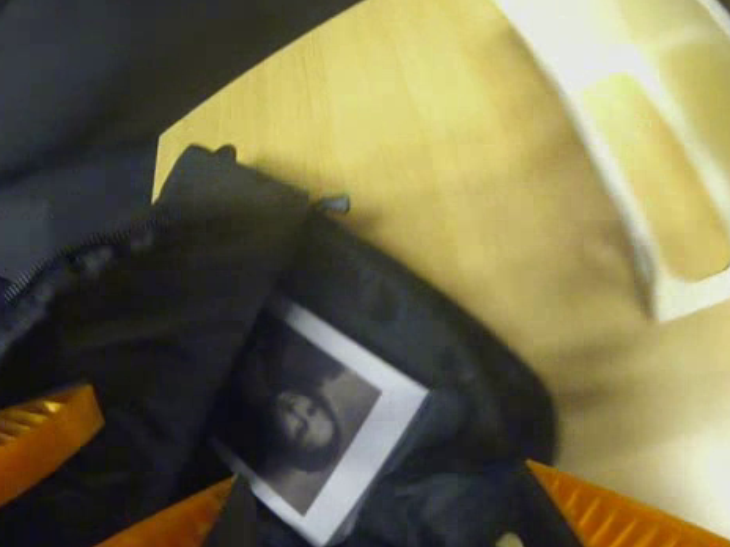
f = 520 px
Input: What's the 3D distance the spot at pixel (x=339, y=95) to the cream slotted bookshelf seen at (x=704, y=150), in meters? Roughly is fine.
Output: about 0.37 meters
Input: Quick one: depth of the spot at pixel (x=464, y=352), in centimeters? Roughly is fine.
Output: about 29 centimeters
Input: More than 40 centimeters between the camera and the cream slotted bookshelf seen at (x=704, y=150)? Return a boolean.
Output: false
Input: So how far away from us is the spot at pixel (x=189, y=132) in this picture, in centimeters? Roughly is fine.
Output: about 64 centimeters
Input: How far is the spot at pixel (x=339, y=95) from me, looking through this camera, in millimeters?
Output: about 507 millimeters
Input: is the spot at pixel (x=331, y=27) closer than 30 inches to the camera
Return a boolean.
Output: true
